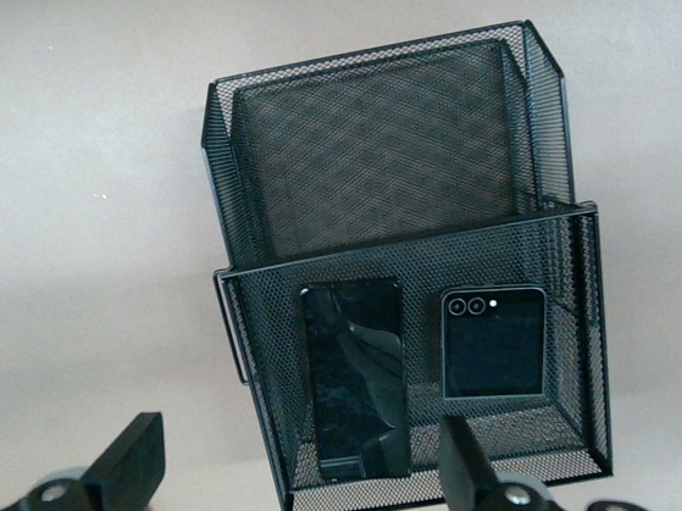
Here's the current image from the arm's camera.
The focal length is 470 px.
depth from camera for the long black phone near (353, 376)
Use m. 0.338 metres.
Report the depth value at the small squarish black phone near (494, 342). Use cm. 32.9 centimetres.
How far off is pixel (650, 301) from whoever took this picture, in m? 0.466 metres.
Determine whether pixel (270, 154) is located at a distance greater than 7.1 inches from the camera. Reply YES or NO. YES.
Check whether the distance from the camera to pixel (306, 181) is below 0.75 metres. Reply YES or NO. YES.
